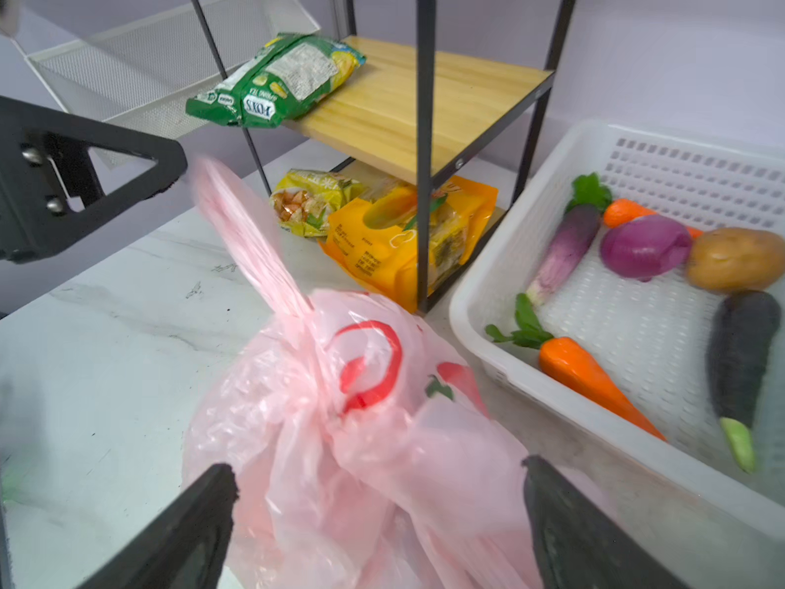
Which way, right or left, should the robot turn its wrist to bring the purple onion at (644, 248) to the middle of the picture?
right

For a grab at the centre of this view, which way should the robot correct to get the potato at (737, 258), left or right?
right

